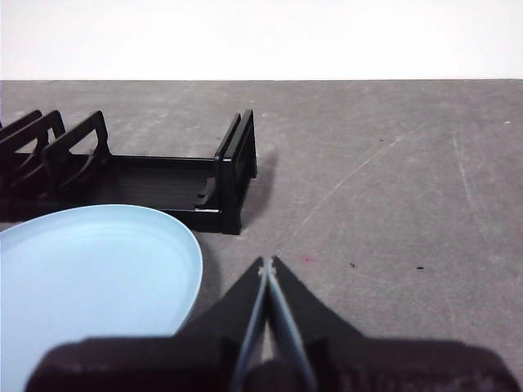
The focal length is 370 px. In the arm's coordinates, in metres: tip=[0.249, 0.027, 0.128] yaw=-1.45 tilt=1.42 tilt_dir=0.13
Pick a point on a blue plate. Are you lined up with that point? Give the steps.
Blue plate: pixel (109, 269)
Where the gripper would land if lowered vertically: below the picture
Error right in the picture ≈ -0.131 m
Error up in the picture ≈ 0.132 m
Picture right, in the arm's axes = (cos(yaw), sin(yaw)) = (cos(-1.45), sin(-1.45)) = (0.121, -0.993)
Picture up, in the arm's axes = (-sin(yaw), cos(yaw)) = (0.993, 0.121)
Move = error right * picture right + error up * picture up = -0.131 * (0.121, -0.993) + 0.132 * (0.993, 0.121) = (0.115, 0.146) m
Target = tip + move = (0.249, 0.027) + (0.115, 0.146) = (0.364, 0.173) m
Distance to move = sqrt(0.115^2 + 0.146^2) = 0.186 m
Lined up (within 0.02 m)? 0.186 >= 0.02, so no
